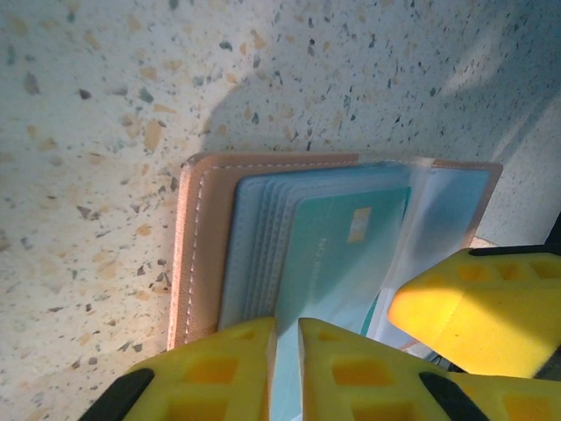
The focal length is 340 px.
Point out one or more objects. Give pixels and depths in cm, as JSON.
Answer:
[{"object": "top sleeve", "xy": [342, 250], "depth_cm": 10.0}]

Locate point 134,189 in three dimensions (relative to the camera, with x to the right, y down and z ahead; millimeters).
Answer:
(-29, -4, 67)

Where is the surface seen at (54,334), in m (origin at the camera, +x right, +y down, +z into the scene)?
(-0.045, 0.025, 0.067)

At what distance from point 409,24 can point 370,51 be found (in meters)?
0.02

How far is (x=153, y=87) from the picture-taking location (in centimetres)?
6.2

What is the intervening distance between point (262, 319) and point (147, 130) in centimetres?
5.2

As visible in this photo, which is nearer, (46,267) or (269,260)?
(46,267)

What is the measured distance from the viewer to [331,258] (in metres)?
0.10

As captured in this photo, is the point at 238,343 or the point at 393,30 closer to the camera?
the point at 238,343

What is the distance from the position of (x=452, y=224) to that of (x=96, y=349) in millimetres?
150

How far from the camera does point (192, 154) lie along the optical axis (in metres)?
0.07

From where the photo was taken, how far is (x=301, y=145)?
9.3 centimetres

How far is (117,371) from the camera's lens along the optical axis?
8.0 centimetres

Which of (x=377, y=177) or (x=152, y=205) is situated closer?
(x=152, y=205)

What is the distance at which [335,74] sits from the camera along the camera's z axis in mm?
91

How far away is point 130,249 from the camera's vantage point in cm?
7.1

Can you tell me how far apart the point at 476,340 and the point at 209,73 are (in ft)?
0.40

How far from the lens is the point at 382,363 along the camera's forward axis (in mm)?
67
